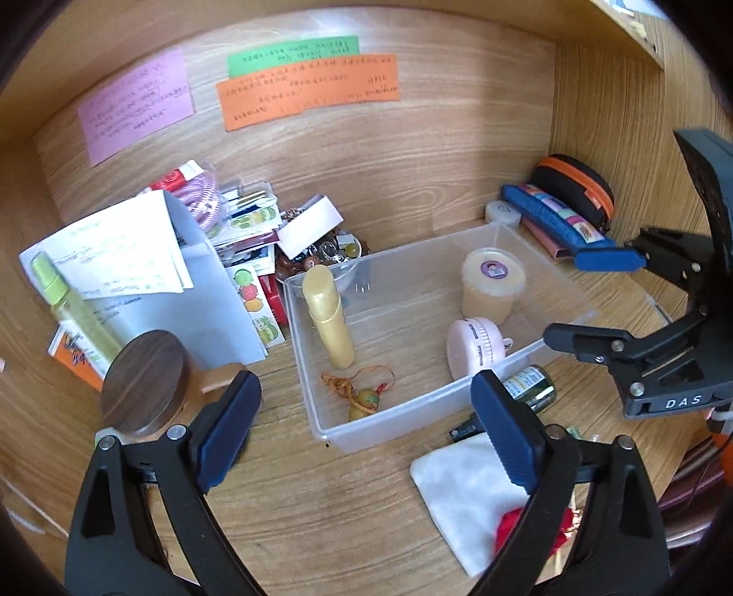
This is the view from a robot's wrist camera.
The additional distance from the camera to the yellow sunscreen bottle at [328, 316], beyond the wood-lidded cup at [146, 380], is 7.3 cm.
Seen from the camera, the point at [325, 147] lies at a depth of 30.2 cm.
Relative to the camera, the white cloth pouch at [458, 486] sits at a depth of 15.9 cm.
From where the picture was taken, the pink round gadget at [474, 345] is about 20.4 cm away.
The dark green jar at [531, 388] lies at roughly 18.8 cm from the camera.
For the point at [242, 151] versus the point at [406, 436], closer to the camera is the point at [406, 436].
